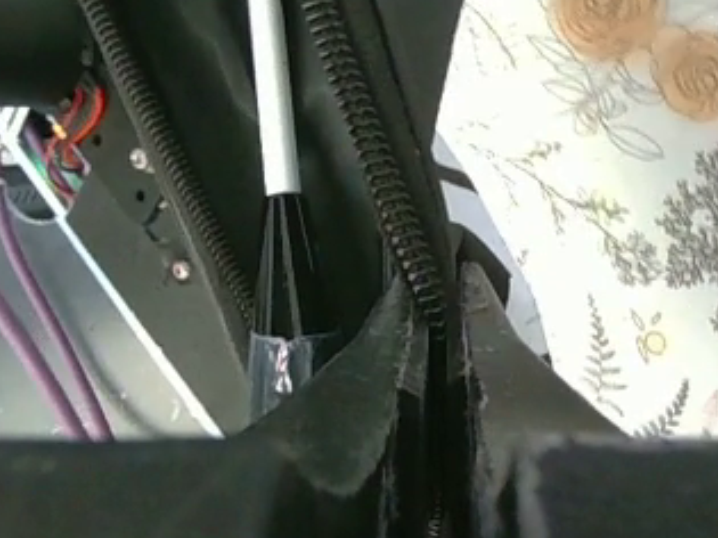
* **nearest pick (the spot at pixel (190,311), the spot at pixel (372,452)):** The spot at pixel (372,452)
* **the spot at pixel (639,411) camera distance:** 306 millimetres
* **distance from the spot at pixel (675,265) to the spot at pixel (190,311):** 230 millimetres
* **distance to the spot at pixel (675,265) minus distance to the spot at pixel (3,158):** -223 millimetres
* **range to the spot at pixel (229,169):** 165 millimetres
